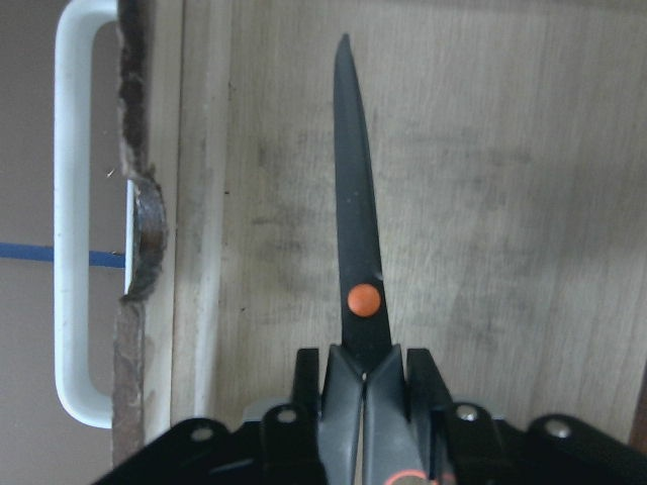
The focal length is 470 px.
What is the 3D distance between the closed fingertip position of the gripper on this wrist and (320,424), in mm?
21

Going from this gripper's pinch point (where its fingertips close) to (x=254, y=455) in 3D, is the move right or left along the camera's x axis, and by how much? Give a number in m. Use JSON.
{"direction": "left", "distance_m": 0.029}

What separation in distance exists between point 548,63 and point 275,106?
4.74 inches

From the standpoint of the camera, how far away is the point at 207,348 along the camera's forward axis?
0.20 m

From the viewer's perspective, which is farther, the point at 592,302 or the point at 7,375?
the point at 7,375

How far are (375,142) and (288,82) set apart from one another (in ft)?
0.15

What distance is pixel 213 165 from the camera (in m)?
0.19

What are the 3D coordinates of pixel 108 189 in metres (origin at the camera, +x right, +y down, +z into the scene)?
(-0.147, -0.035, 0.313)

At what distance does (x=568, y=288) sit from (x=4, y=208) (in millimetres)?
340

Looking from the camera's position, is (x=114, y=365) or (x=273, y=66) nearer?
(x=114, y=365)

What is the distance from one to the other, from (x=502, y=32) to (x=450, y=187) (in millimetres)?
70

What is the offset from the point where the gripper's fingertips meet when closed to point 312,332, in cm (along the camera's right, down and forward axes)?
(-1.9, -1.6, 5.7)

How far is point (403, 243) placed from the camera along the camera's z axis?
0.21m

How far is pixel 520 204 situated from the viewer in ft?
0.69

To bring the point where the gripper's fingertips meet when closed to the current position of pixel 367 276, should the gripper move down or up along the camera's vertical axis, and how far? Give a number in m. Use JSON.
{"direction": "up", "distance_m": 0.047}

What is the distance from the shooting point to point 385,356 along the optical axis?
0.481 ft

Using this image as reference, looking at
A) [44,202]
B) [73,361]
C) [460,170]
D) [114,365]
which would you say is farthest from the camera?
[44,202]

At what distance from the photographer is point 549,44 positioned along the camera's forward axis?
7.96 inches

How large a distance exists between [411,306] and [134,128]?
0.455 feet

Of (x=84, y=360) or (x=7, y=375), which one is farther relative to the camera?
(x=7, y=375)

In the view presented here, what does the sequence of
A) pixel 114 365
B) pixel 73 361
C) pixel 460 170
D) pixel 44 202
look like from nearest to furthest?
pixel 114 365 < pixel 73 361 < pixel 460 170 < pixel 44 202

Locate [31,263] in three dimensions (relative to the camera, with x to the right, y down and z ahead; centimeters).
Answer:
(-19.8, 1.5, 31.2)

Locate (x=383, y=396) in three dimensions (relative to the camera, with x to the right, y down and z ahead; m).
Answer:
(0.017, 0.048, 0.143)

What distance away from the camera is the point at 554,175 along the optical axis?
21.0 cm

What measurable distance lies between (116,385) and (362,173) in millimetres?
106

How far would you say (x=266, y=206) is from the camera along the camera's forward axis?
210mm

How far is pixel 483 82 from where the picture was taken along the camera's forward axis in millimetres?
204
